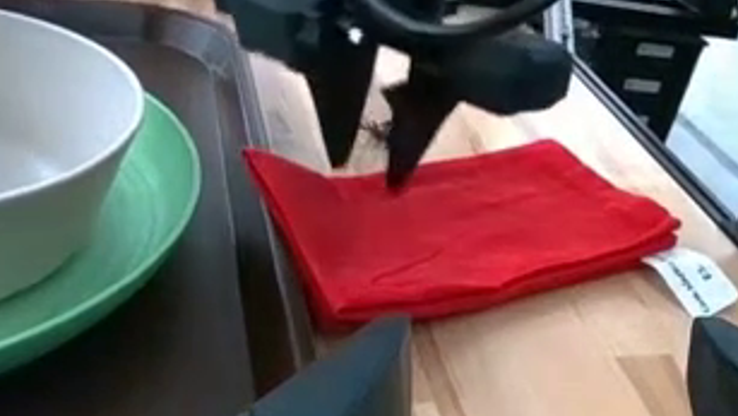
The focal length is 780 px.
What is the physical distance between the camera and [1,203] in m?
0.274

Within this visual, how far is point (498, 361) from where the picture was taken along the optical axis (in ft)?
1.128

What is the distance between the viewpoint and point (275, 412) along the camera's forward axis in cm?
7.6

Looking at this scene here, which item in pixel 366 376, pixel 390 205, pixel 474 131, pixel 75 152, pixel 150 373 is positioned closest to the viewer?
pixel 366 376

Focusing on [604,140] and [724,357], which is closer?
[724,357]

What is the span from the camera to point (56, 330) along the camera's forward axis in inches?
10.97

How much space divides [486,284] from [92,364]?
6.84 inches

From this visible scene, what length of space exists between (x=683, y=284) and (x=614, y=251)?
46 mm

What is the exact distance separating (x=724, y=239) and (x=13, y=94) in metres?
0.402

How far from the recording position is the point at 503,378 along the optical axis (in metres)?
0.335

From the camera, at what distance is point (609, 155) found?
0.551 m

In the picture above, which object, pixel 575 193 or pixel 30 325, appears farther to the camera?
pixel 575 193

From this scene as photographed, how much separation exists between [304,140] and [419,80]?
145 millimetres

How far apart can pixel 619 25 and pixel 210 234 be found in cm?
62.9

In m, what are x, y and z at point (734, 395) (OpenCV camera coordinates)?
(0.041, 0.021, 0.083)

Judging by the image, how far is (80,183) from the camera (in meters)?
0.298

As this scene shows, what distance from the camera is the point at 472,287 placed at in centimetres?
37.1

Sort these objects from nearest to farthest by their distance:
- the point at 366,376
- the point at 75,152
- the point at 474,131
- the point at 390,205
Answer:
the point at 366,376 < the point at 75,152 < the point at 390,205 < the point at 474,131

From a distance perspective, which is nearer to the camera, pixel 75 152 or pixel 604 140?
pixel 75 152

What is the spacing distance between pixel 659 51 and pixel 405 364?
2.889 ft

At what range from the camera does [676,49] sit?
0.887m

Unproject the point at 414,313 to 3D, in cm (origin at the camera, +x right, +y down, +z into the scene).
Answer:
(2.2, 4.9, 36.0)

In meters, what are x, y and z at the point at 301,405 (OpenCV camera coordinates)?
(-0.006, 0.019, 0.078)
